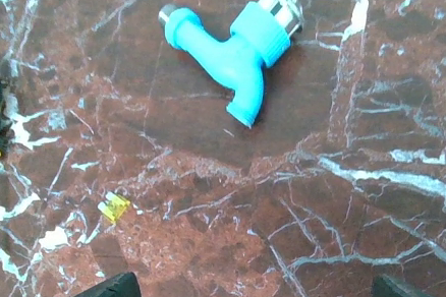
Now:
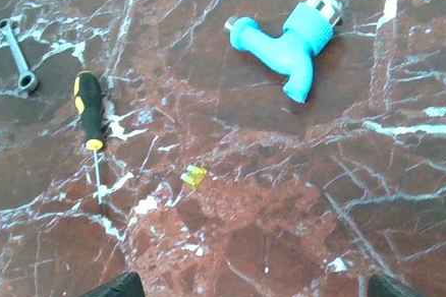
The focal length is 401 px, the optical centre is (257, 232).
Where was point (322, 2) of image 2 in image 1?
[278, 4]
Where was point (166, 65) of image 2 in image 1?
[86, 55]
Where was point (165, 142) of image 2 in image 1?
[80, 158]
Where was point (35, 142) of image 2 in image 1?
out of view
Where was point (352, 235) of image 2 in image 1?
out of view
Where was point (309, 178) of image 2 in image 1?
[251, 224]
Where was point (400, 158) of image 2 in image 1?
[359, 209]
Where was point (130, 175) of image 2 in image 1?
[36, 197]
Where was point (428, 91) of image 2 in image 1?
[395, 128]
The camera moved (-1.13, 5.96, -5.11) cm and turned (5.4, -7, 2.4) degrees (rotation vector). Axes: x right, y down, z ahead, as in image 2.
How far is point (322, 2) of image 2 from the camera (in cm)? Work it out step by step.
Same point in image 1: (278, 4)
Lens distortion: small
Without the rotation = (278, 4) rotated by (-5.4, 7, -2.4) degrees = (317, 48)
Shift in y = 48 - 2 = 46 px
Pixels from centre = 48 - 232 = -184 px
Depth = (focal length * move down - pixels from centre * move ahead) / shift = (401 * 5.96 - (-184) * (-5.11)) / 46 = (2389.96 - 940.24) / 46 = 1449.72 / 46 = 31.5 cm
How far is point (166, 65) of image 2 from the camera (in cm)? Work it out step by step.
Same point in image 1: (86, 55)
Lens distortion: small
Without the rotation = (86, 55) rotated by (-5.4, 7, -2.4) degrees = (140, 111)
Shift in y = 111 - 65 = 46 px
Pixels from centre = 111 - 232 = -121 px
Depth = (focal length * move down - pixels from centre * move ahead) / shift = (401 * 5.96 - (-121) * (-5.11)) / 46 = (2389.96 - 618.31) / 46 = 1771.65 / 46 = 38.5 cm
